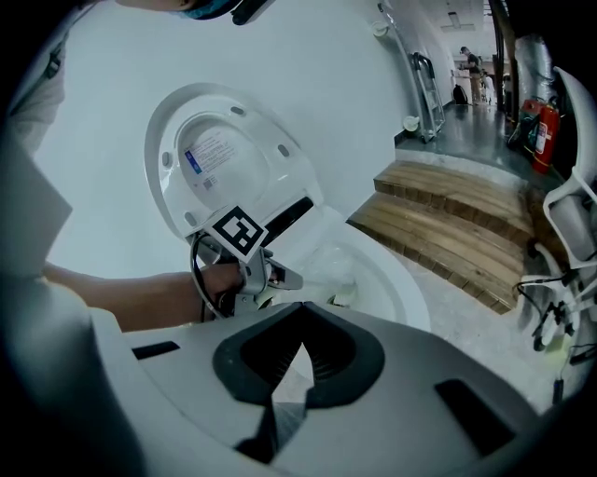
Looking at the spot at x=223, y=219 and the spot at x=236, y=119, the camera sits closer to the spot at x=223, y=219.
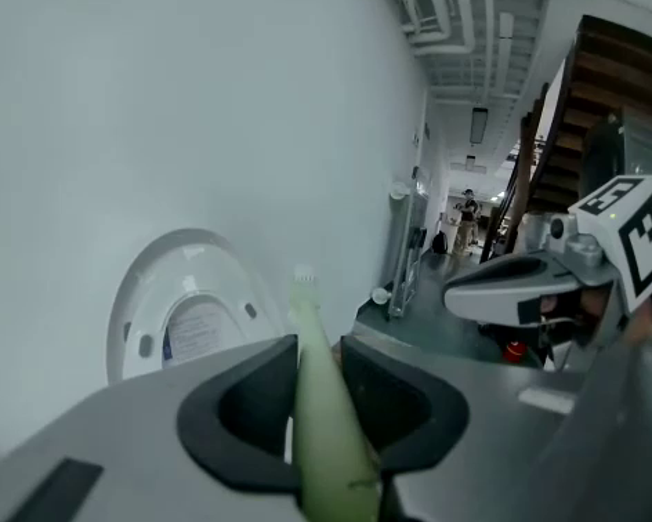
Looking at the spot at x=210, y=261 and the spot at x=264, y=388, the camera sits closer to the spot at x=264, y=388.
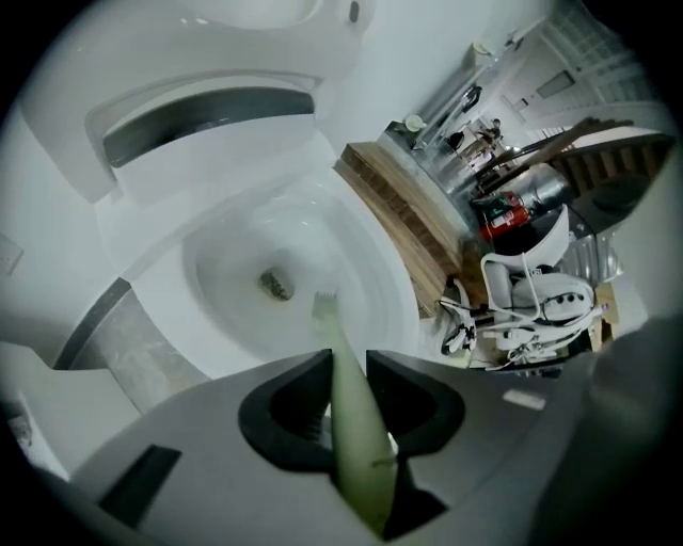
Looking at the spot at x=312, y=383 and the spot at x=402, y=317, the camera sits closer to the spot at x=312, y=383.
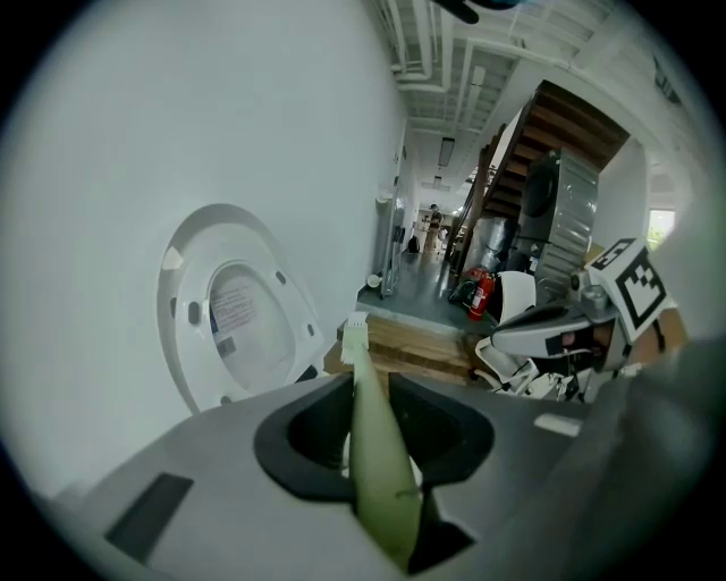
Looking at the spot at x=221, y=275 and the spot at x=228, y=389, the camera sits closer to the spot at x=228, y=389.
